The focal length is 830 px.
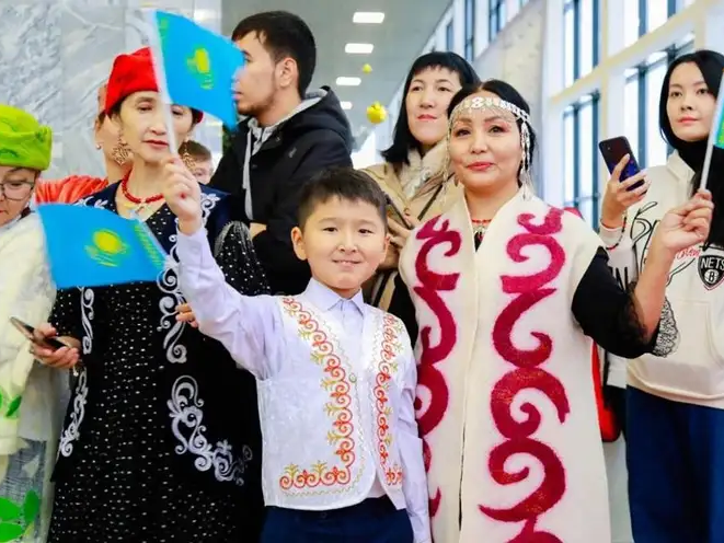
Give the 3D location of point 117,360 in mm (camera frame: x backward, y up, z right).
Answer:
(-1658, -179, -490)

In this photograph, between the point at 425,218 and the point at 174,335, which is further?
the point at 425,218

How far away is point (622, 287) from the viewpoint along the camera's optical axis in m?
1.79

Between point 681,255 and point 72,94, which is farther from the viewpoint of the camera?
point 72,94

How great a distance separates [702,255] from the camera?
2.05m

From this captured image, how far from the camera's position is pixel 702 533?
2.08 metres

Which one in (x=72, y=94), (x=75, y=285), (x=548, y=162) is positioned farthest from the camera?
(x=548, y=162)

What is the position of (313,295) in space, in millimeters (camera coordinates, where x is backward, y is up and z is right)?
(-1641, -47, -96)

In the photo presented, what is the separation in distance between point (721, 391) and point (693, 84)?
30.1 inches

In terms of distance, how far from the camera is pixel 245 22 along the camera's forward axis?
7.17 feet

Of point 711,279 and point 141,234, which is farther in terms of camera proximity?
point 711,279

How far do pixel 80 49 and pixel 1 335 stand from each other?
8.32 feet

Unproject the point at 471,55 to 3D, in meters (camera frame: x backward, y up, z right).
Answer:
(-12.90, 3.38, 1.71)

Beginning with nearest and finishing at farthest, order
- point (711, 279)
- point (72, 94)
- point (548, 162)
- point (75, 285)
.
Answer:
point (75, 285)
point (711, 279)
point (72, 94)
point (548, 162)

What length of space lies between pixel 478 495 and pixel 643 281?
0.51 metres

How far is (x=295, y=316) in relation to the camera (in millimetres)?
1597

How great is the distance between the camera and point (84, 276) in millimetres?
1466

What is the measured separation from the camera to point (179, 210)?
138cm

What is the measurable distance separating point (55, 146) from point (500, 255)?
9.45 feet

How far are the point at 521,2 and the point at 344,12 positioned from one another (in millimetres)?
2474

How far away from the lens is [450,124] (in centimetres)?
177

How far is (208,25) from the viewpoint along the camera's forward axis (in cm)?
461

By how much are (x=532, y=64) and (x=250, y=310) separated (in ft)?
29.0
